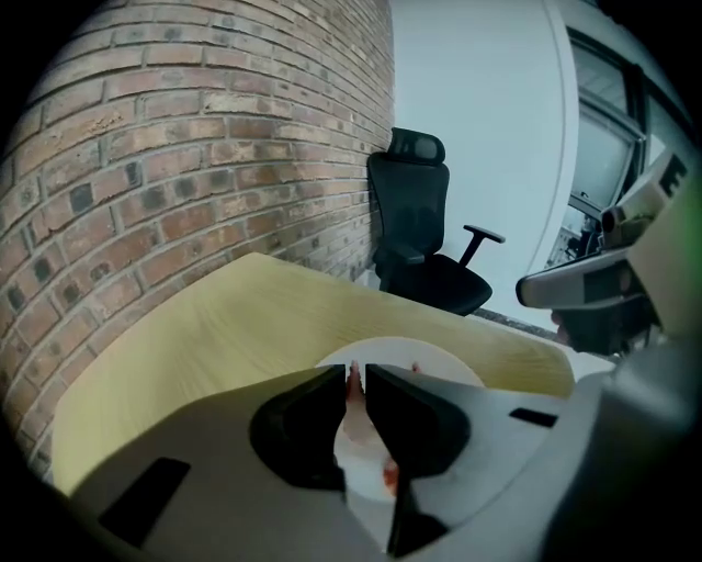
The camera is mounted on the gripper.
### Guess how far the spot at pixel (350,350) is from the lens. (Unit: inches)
5.4 inches.

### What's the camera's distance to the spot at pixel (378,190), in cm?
72.8 centimeters.

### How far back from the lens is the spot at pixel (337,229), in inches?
26.3 inches.

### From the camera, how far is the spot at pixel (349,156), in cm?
57.5 centimeters.

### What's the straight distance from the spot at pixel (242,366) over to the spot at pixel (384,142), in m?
1.130 meters.

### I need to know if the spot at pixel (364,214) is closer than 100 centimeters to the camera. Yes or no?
Yes.

